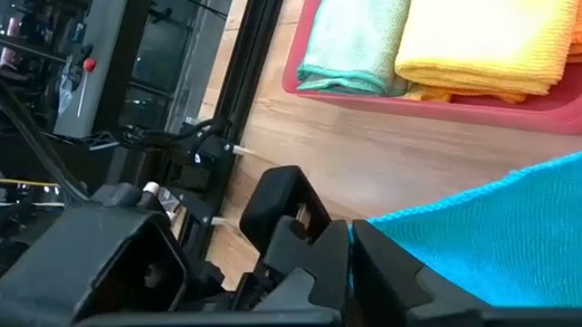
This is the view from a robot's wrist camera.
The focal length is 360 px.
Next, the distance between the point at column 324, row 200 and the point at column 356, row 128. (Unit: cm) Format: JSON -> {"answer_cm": 8.0}
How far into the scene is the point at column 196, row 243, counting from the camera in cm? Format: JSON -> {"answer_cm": 54.8}
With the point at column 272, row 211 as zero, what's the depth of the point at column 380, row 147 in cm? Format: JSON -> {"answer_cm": 15.7}
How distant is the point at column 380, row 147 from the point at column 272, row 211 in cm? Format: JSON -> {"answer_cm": 18.5}
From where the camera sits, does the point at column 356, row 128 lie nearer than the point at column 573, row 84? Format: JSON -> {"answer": false}
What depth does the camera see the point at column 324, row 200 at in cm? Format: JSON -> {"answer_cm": 37.2}
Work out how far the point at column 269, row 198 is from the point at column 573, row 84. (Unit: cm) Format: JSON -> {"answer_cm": 20.1}
